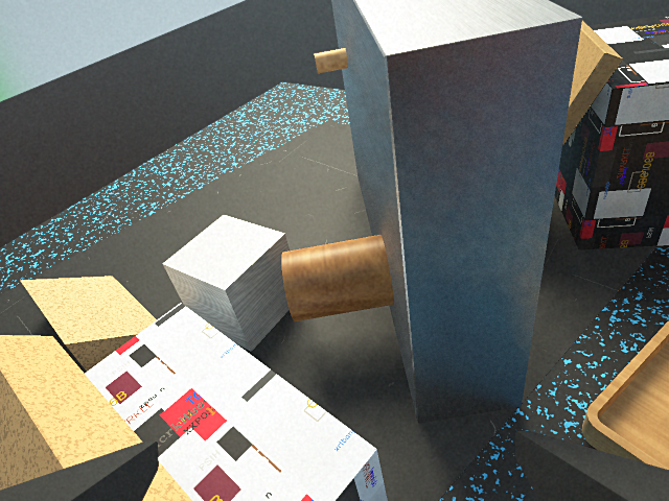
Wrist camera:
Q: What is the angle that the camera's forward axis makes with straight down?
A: about 51 degrees
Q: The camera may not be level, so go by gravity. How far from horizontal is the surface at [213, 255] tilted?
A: about 0 degrees
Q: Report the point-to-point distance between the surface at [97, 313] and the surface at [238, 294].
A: about 9.1 centimetres
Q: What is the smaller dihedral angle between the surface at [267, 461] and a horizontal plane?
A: about 0 degrees
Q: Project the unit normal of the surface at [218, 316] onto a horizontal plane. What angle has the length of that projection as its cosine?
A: about 0 degrees
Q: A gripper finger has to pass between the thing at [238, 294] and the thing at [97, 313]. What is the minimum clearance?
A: about 1.4 centimetres
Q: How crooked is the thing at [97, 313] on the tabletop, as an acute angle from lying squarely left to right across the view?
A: about 45 degrees
